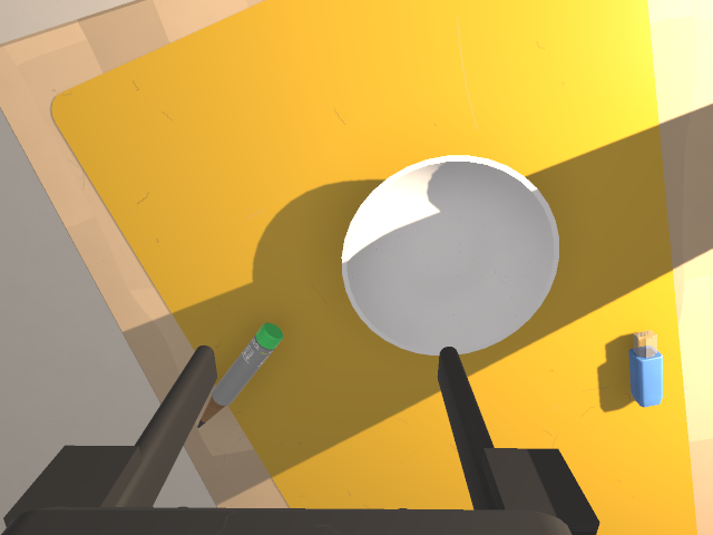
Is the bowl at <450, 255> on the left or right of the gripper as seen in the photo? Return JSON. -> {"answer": "right"}
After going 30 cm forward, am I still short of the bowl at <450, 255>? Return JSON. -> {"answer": false}
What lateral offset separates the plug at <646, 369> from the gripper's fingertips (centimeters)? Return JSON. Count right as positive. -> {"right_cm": 20.2}
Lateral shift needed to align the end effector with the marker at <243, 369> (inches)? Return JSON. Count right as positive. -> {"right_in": -2.7}
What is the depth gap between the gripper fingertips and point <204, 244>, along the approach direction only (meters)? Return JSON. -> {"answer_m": 0.140}
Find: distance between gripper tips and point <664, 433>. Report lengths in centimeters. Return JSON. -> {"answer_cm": 32.0}
